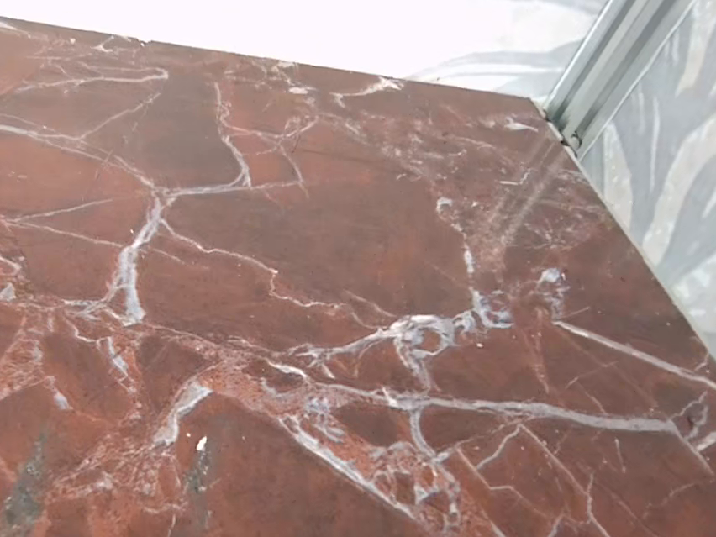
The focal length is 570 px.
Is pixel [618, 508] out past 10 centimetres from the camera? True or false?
true
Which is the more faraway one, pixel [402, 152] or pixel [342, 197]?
pixel [402, 152]
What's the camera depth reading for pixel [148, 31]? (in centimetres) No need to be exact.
40
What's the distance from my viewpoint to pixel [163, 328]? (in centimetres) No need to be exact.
21
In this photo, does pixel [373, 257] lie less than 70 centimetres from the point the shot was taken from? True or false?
true
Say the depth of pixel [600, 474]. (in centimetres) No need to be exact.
24
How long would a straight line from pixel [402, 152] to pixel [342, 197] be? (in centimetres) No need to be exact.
7
